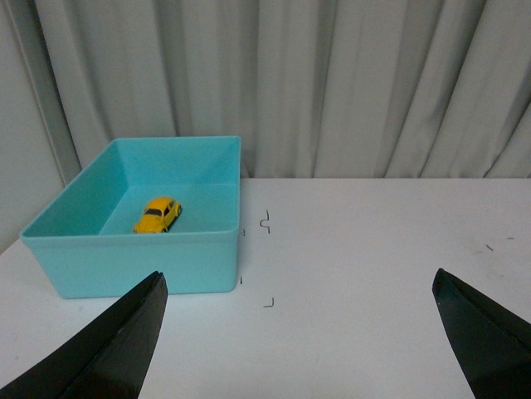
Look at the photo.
Compared with the fingertips, the toy at pixel column 158, row 214 sits off to the side by 16.9 centimetres to the left.
The distance between the camera and the toy at pixel column 158, row 214 comes out to 50.1 centimetres.
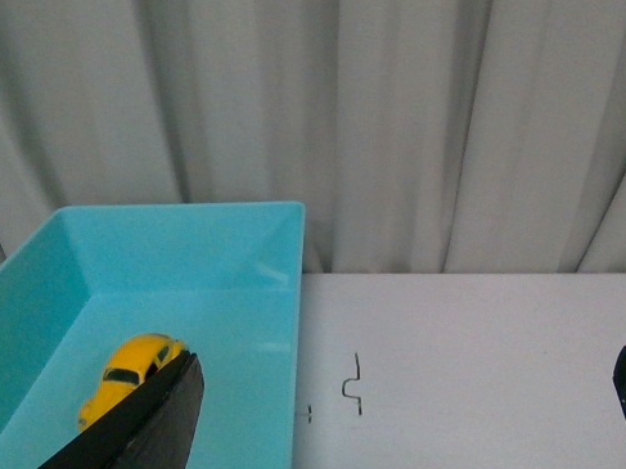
Compared with the fingertips, the turquoise bin at pixel column 271, row 355 sits off to the side by 8.3 centimetres to the left.
The distance between the camera and the turquoise bin at pixel column 271, row 355 comes out to 46.3 centimetres.
